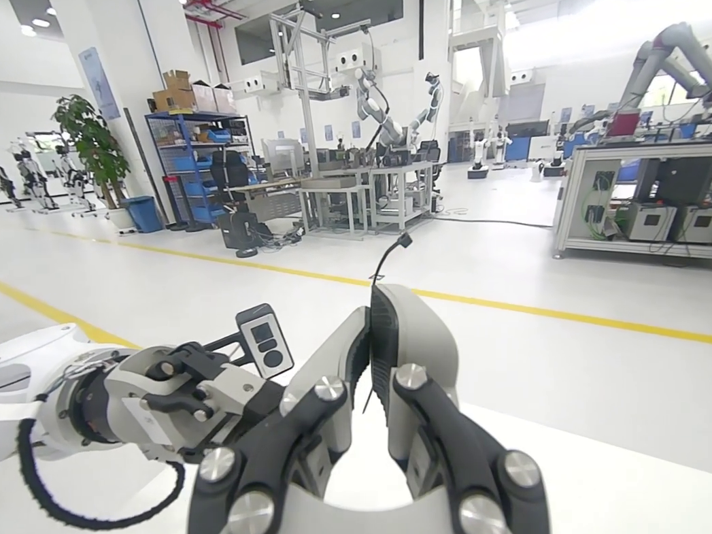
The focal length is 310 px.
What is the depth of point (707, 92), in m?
2.275
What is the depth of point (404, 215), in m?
3.855
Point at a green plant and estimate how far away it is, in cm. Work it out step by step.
Position in the image: (79, 118)
Edge pixels: (80, 157), (114, 136)
Apparent size = √((114 − 80)² + (157 − 136)²) = 40 px
Physical size ≈ 52.8 cm
Depth = focal length × physical size ÷ apparent size = 310 × 52.8 ÷ 40 = 409.2 cm
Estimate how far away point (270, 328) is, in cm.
28.2
